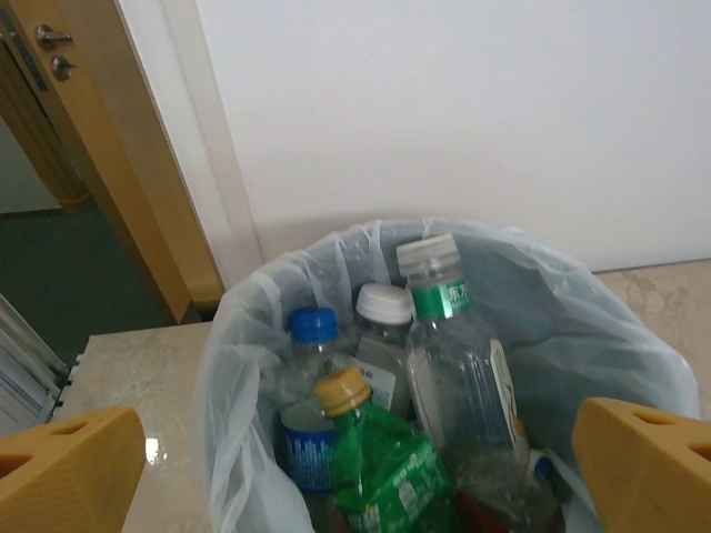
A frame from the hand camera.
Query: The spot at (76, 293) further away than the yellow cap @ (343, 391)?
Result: Yep.
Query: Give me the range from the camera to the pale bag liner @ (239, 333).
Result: It's about 0.243 m away.
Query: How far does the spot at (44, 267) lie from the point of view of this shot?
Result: Its depth is about 1.850 m.
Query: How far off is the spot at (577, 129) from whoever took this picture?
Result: About 0.476 m from the camera.
